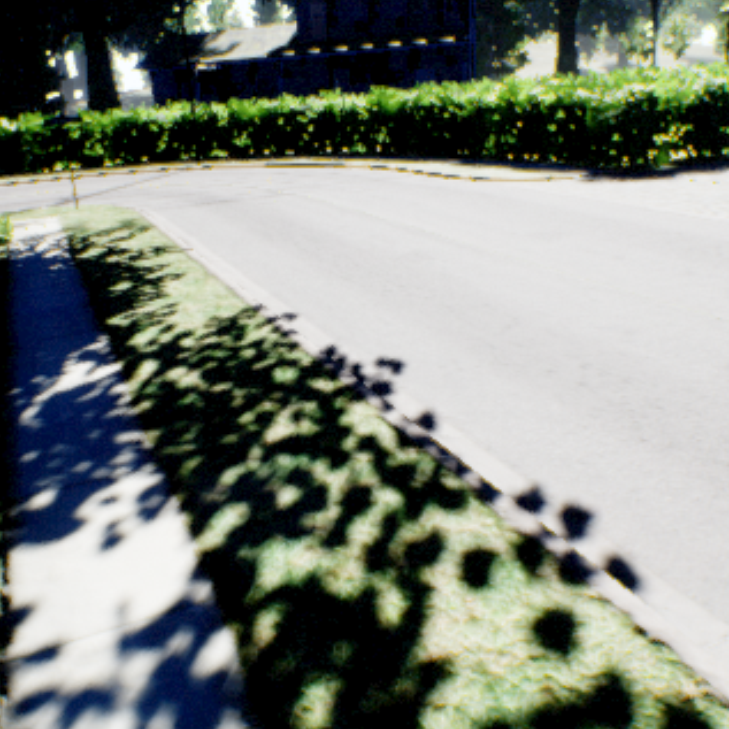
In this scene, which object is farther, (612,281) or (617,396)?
(612,281)

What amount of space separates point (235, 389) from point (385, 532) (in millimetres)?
2816

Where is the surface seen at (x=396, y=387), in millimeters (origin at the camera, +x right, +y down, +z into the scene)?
(290, 217, 7322)

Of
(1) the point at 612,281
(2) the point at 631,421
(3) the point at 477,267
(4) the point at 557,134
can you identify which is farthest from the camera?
(4) the point at 557,134

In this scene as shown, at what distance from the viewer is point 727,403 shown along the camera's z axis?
6.68 metres

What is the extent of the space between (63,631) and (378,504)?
215 cm

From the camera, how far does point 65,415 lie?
6723 mm

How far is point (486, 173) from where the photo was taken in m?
21.1

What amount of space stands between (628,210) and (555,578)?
1234cm

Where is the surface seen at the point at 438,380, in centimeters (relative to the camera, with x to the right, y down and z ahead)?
(70, 15, 744)

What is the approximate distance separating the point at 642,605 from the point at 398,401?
3.25 meters

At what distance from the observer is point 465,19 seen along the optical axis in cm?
4206

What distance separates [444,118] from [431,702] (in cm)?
2515

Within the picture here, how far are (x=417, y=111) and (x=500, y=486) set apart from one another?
2367cm

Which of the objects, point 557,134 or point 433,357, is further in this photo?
point 557,134

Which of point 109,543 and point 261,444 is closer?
point 109,543

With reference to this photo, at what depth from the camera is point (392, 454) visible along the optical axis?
5795 millimetres

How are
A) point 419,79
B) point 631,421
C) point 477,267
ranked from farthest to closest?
point 419,79 → point 477,267 → point 631,421

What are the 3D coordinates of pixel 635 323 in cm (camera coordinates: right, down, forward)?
(308, -49, 874)

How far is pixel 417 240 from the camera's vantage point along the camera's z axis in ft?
44.7

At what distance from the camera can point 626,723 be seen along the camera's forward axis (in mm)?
3420

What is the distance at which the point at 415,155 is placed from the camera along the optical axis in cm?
2724

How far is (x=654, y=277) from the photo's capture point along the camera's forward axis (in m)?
10.5
